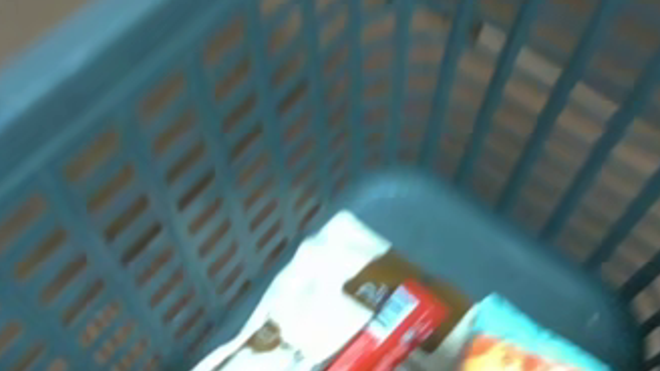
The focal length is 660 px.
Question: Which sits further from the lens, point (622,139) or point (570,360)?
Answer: point (622,139)

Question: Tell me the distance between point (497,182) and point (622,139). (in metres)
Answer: approximately 0.100 m

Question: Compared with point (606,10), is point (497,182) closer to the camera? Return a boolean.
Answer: false

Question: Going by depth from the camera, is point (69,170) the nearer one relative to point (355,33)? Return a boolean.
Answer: true

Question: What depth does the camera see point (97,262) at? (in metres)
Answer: approximately 0.279 m

